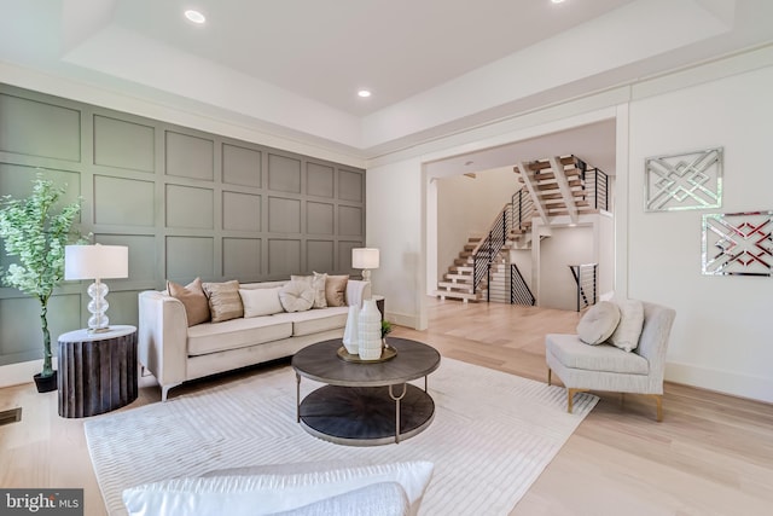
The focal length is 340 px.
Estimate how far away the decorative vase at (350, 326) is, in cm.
255.9
